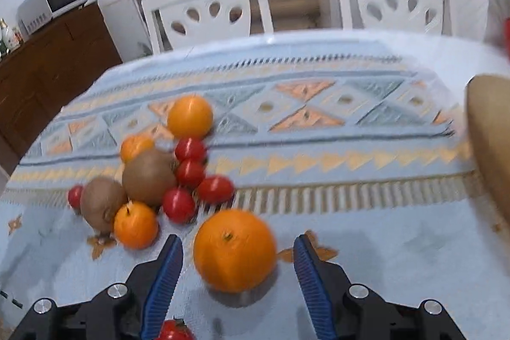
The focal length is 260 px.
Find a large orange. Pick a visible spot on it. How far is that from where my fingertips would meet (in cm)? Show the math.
Where the fingertips would meet: at (238, 248), depth ≈ 12.9 cm
Large orange: at (235, 250), depth ≈ 15.7 cm
Ahead = object depth − fingertip depth = 15.7 − 12.9 = 2.8 cm
Right of the fingertips ≈ -0.2 cm
Down from the fingertips ≈ 1.0 cm
Total distance = √(ahead² + right² + down²) = √(2.8² + (-0.2)² + 1.0²) = 3.0 cm
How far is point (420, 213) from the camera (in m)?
0.184
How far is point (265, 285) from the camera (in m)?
0.183
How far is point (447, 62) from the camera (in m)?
0.349
